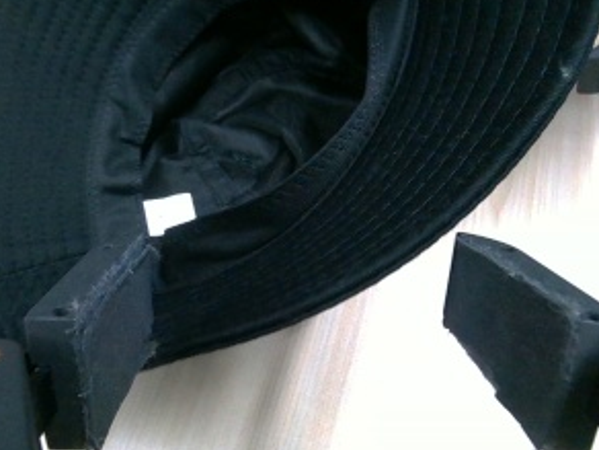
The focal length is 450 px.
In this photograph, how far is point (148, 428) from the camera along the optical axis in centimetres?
19.5

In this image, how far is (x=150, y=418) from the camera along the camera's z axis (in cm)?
19.7

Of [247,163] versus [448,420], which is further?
[247,163]

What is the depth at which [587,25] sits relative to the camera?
0.426 ft

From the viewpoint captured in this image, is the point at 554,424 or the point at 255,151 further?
the point at 255,151

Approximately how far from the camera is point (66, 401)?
0.223 feet

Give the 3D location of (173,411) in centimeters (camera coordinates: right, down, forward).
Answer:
(-5.8, 8.6, 19.8)

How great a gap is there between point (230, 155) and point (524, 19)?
0.169m

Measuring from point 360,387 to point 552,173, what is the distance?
17.1 centimetres

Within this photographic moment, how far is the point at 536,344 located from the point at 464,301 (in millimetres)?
21

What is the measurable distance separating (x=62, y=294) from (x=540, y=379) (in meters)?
0.082

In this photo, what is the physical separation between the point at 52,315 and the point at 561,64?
14.1 cm

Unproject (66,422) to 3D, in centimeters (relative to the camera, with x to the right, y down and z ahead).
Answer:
(-3.8, 3.2, 6.9)

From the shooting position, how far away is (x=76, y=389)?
0.067 m

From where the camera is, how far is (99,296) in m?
0.073

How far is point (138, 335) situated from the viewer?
0.090 meters

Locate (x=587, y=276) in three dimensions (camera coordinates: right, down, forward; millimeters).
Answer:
(143, 26, 235)

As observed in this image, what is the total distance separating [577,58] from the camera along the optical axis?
0.425 feet

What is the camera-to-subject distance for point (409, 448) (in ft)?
0.629

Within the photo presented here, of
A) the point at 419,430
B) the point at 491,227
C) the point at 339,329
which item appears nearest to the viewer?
the point at 419,430

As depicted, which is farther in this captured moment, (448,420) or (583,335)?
(448,420)

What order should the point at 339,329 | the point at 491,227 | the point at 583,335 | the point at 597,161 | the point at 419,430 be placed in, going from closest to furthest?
the point at 583,335 < the point at 419,430 < the point at 339,329 < the point at 491,227 < the point at 597,161

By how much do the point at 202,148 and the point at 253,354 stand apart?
0.426 ft
